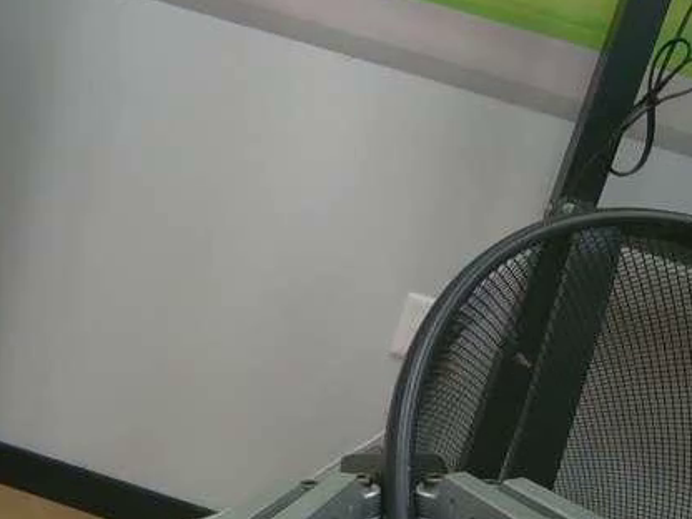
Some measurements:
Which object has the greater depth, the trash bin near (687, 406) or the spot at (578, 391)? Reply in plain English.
That's the trash bin near (687, 406).
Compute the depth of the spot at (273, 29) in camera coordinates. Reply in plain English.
32.4 inches or so.
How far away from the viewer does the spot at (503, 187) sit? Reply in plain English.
Somewhere near 32.0 inches.
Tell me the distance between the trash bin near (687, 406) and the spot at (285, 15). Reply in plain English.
It's about 27.5 inches.
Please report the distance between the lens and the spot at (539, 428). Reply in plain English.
About 21.4 inches from the camera.
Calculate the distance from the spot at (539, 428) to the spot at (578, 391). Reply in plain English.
roughly 1.8 inches
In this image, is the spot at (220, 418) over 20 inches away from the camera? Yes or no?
yes
